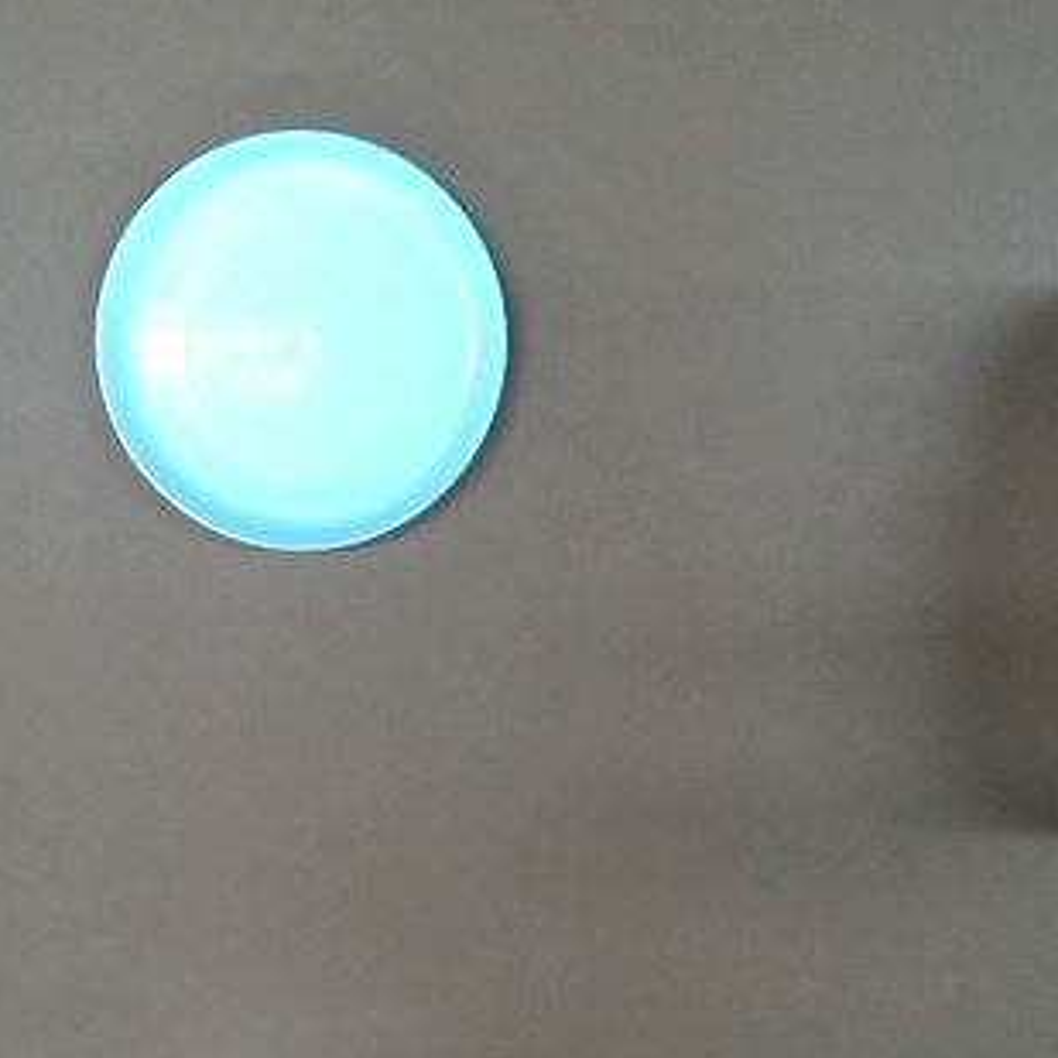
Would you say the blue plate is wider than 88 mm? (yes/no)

yes

